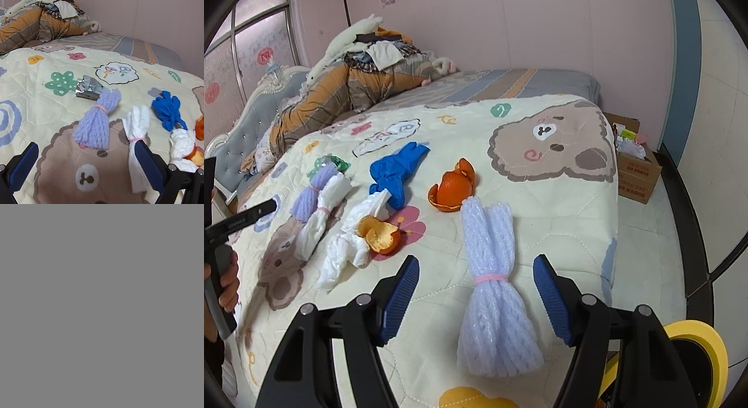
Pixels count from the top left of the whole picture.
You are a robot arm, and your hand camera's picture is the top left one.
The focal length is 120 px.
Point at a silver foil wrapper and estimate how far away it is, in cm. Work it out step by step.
Position in the image: (88, 89)
Edges: (87, 98), (92, 77)
Size in the image = √((92 - 87)² + (98 - 77)²) = 22 px
Actual size ≈ 5.1 cm
Distance = focal length × actual size / size in the image = 120 × 5.1 / 22 = 27.8 cm
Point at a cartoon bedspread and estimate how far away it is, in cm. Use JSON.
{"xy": [18, 86], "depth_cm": 28.9}
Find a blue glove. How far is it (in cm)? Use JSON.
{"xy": [168, 109], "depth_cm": 22.5}
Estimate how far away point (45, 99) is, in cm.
27.4
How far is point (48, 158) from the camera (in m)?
0.17
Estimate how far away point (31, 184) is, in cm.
13.7
